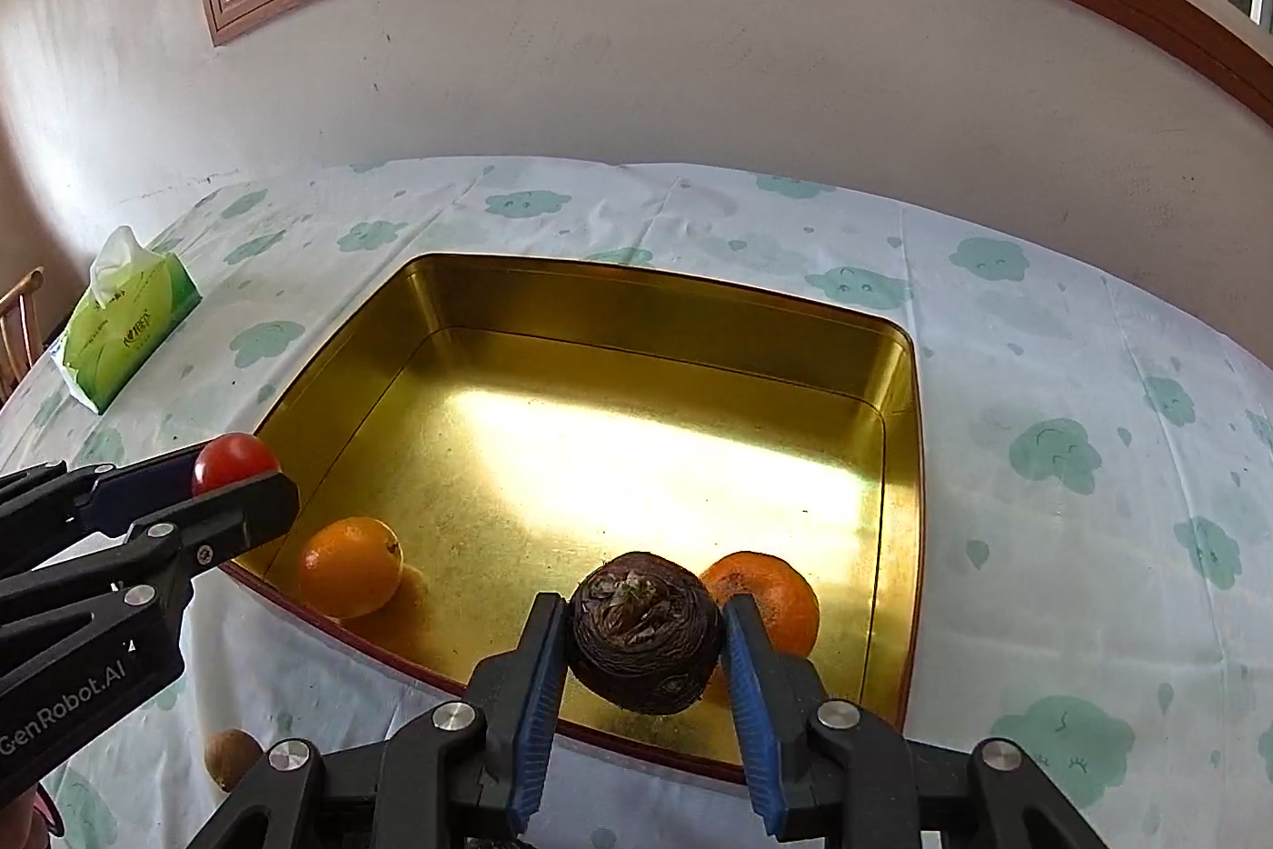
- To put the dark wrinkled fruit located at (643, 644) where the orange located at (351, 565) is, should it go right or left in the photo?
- left
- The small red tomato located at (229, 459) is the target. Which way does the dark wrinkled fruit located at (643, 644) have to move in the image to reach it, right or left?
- left
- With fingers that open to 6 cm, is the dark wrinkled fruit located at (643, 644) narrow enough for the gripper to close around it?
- yes
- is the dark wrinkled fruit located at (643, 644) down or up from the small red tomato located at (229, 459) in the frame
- down
